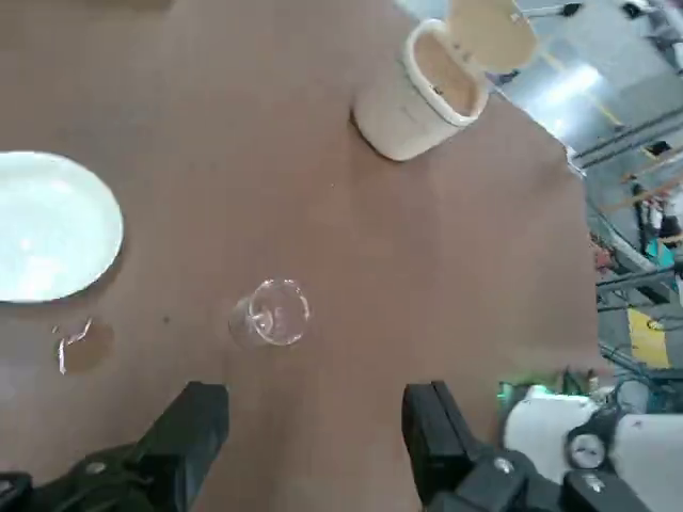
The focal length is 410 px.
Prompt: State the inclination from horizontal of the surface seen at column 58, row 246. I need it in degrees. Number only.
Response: 36

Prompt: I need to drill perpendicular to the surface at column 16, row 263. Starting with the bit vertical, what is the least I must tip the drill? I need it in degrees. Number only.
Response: 31

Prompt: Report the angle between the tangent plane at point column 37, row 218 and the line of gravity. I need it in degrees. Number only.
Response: 67

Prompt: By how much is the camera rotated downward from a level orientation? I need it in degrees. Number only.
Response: 54

